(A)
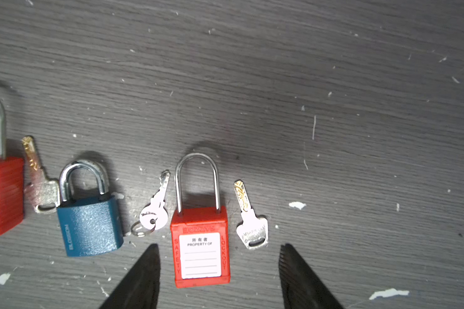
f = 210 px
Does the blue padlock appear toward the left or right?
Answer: left
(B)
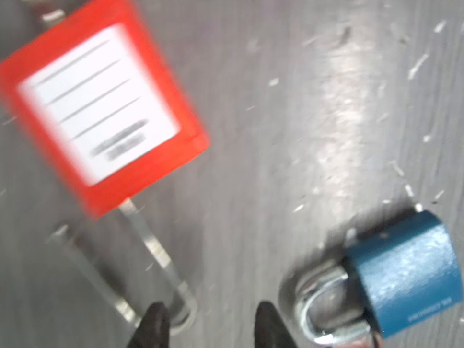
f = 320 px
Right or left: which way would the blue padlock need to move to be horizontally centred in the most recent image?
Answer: left
